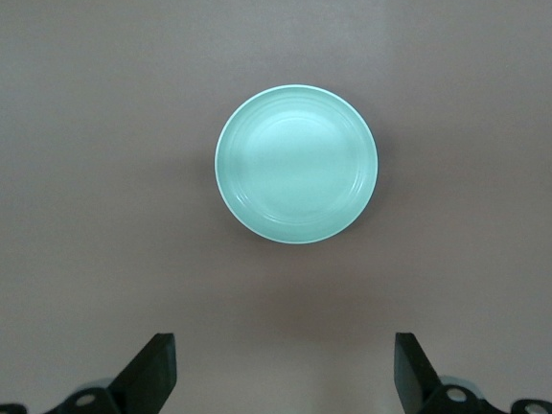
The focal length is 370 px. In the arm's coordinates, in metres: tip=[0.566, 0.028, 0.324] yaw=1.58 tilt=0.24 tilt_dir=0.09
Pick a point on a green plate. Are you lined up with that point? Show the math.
Green plate: at (297, 152)
Spot straight below the gripper: (295, 166)
Gap right in the picture ≈ 0.003 m
Gap up in the picture ≈ 0.018 m
Picture right, in the arm's axes = (cos(yaw), sin(yaw)) = (cos(1.58), sin(1.58)) = (-0.009, 1.000)
Picture up, in the arm's axes = (-sin(yaw), cos(yaw)) = (-1.000, -0.009)
Move = gap right × picture right + gap up × picture up = 0.003 × (-0.009, 1.000) + 0.018 × (-1.000, -0.009) = (-0.018, 0.003) m
Goal = tip + move = (0.566, 0.028) + (-0.018, 0.003) = (0.548, 0.031) m
Length of the move = √((-0.018)² + 0.003²) = 0.018 m
Lined up (within 0.02 m)? 0.018 < 0.02, so yes
